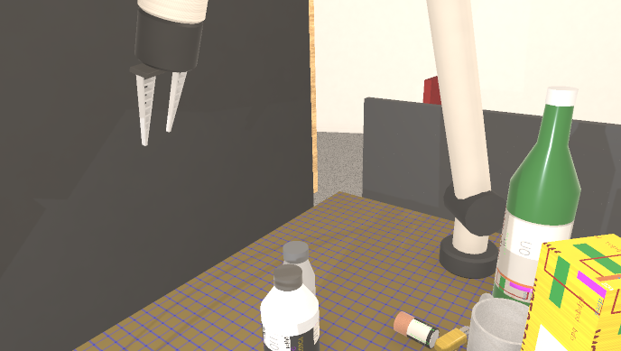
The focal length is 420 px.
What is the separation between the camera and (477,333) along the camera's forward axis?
44.6 centimetres

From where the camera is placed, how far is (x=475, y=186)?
0.606 meters

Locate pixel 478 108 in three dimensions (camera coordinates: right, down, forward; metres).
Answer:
(0.225, -0.089, 0.567)

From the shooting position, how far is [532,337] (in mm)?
376

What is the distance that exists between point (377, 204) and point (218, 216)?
0.332 metres

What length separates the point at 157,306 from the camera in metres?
0.608

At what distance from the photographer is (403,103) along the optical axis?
0.944 meters

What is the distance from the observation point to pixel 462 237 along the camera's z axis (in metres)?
0.648

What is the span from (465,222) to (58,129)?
0.565 m

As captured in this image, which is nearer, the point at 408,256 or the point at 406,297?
the point at 406,297

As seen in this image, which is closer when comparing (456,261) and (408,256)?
(456,261)

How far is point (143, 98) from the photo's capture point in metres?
0.474

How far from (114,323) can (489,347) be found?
0.549 metres

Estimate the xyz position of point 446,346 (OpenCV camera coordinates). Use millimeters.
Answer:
(162, 203, 504)

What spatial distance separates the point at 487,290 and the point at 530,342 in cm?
24.8

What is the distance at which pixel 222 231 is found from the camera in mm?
819

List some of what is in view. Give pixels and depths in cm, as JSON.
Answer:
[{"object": "bottle", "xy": [291, 329], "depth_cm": 42.7}, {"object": "battery", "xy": [416, 329], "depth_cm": 51.7}, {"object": "plug", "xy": [451, 340], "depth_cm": 51.1}]
